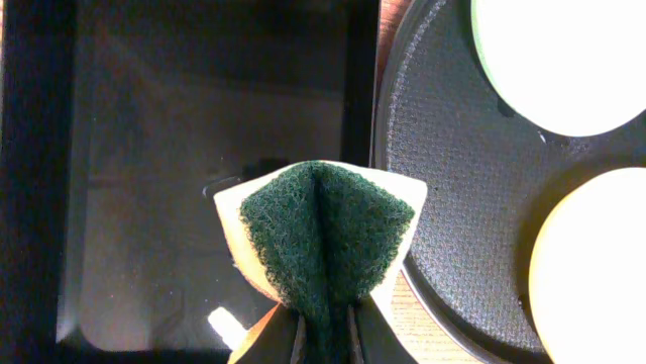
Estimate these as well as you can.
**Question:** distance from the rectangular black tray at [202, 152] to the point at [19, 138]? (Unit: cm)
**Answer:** about 9.0 centimeters

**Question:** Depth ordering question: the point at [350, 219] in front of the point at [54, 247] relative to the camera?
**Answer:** yes

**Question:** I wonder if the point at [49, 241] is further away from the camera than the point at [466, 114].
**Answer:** no

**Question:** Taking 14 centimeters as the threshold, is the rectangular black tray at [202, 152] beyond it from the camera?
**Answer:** yes

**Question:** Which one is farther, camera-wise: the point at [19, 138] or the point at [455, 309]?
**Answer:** the point at [455, 309]

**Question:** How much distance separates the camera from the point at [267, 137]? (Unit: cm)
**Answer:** about 22.0 centimeters

